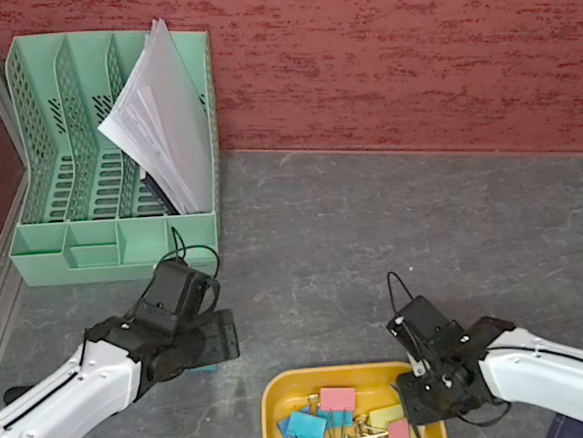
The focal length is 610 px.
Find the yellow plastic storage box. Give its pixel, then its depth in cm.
(324, 425), 83.8 cm
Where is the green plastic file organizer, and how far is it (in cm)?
(118, 132), 90.1 cm
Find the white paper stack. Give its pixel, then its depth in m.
(161, 119), 0.958 m
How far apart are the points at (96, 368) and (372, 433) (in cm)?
45.7
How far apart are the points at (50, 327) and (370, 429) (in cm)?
53.3
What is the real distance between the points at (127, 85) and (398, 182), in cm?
54.6
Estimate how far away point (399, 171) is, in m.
1.21
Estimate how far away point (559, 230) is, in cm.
112.0
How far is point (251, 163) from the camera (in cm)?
122.6
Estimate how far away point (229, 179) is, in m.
1.19
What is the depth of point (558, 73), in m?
1.12
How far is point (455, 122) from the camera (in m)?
1.22
